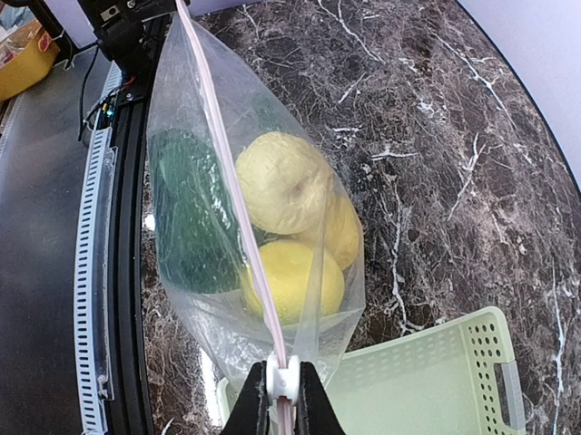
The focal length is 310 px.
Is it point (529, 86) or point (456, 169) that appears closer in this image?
point (456, 169)

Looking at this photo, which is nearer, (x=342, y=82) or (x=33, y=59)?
(x=342, y=82)

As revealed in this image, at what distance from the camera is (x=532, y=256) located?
33.8 cm

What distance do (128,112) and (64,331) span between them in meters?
0.396

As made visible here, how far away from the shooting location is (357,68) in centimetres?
48.3

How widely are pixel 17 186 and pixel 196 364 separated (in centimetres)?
53.8

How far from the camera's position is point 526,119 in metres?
0.413

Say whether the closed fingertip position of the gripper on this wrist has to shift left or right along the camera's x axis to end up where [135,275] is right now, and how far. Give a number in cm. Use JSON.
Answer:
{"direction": "left", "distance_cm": 20.5}

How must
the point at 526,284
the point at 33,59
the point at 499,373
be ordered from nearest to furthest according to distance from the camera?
1. the point at 499,373
2. the point at 526,284
3. the point at 33,59

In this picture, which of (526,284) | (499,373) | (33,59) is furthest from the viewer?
(33,59)

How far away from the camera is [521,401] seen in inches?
8.38

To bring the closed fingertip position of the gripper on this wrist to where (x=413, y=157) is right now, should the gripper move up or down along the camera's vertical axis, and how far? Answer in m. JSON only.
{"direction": "up", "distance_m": 0.139}

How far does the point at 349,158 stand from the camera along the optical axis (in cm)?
42.1

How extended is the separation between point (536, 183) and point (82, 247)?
28.46 inches

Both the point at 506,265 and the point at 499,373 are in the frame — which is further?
the point at 506,265

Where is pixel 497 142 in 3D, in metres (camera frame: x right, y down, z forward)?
(0.344, -0.121, 0.404)

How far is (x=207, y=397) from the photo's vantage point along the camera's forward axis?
0.330m

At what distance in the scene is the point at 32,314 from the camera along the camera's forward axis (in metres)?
0.388

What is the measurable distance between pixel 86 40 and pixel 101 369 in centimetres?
79.0

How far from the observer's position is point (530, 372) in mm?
285

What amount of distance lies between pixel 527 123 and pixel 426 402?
1.571 feet

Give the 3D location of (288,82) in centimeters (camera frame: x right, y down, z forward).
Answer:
(1.0, -22.8, 48.6)

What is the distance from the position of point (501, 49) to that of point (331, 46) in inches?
15.42

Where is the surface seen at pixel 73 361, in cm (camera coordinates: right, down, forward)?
(-31.0, 21.2, 35.6)

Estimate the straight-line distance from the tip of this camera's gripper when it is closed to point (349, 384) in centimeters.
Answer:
27.3

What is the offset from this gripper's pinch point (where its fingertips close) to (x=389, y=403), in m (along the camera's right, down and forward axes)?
(0.124, 0.163, 0.208)

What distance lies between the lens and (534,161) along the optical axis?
1.264 feet
